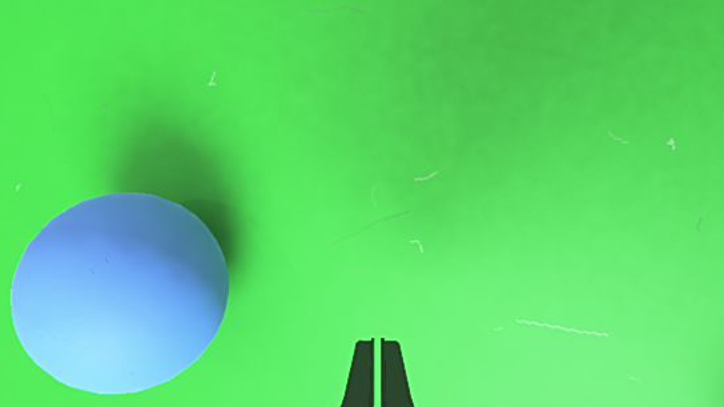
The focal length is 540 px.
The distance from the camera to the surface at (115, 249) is 10 cm.
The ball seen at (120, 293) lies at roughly 10 cm from the camera.
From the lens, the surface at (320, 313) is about 13 cm away.
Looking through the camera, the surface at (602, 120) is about 10 cm away.
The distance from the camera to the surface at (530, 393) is 12 cm.
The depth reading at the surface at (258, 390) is 14 cm.
